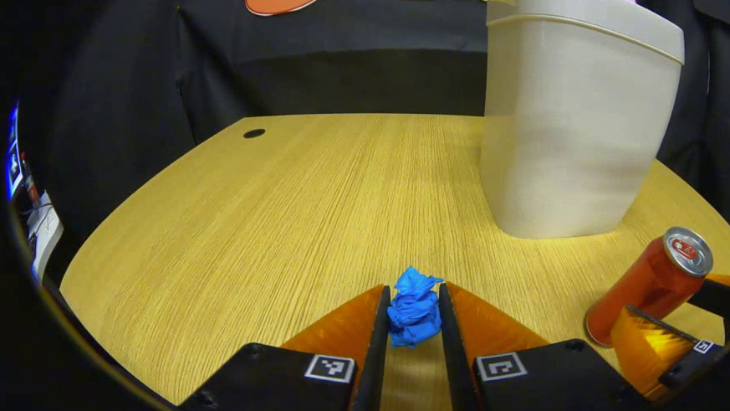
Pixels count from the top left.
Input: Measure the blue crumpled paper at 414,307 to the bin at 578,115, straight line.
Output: ~211mm.
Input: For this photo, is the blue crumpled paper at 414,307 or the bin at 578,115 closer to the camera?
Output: The blue crumpled paper.
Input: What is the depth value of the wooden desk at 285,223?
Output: ~334mm.
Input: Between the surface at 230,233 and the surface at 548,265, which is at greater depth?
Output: The surface at 230,233.
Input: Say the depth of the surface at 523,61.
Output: ~163mm.
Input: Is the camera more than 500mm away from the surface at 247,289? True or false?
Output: False.
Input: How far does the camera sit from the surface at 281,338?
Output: ~201mm.
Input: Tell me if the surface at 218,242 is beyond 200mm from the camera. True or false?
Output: True.
